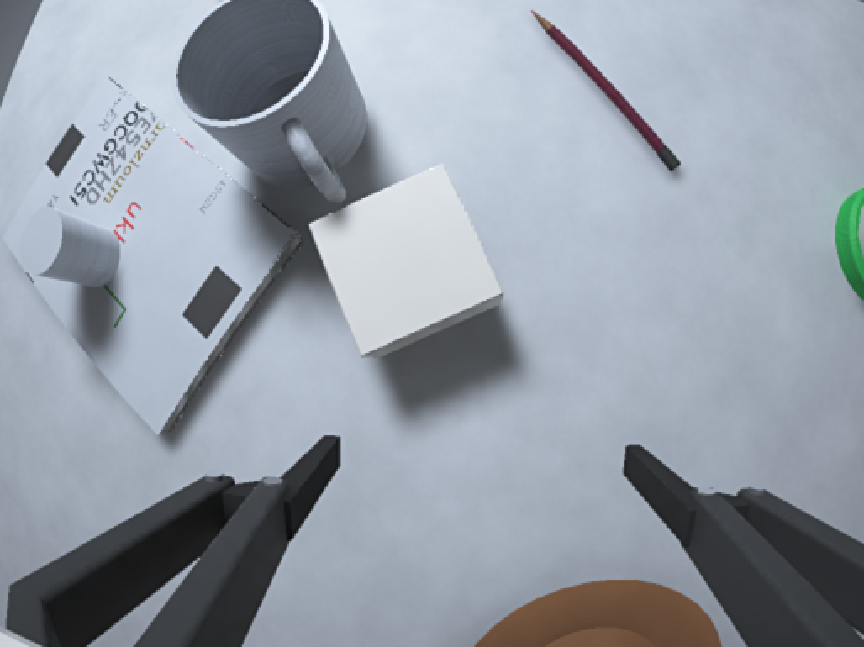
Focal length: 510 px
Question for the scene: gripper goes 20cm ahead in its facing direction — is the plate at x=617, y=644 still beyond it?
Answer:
no
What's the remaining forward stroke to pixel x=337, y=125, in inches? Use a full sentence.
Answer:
The fingertips would draw even with pixel x=337, y=125 after a forward move of 5in.
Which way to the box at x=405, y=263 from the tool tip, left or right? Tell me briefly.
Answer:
Measured against the claw, the box at x=405, y=263 lies left.
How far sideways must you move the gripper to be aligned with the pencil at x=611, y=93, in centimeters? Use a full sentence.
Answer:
The lateral shift required before the jaws line up with the pencil at x=611, y=93 is 9cm to the right.
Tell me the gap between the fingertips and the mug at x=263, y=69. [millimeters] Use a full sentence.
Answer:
From the end effector fingertips to the mug at x=263, y=69 it is 277mm.
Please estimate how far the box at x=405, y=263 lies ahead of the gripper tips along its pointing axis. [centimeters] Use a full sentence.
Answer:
The forward distance from the fingertips along the gripper's pointing direction to the box at x=405, y=263 is 10cm.
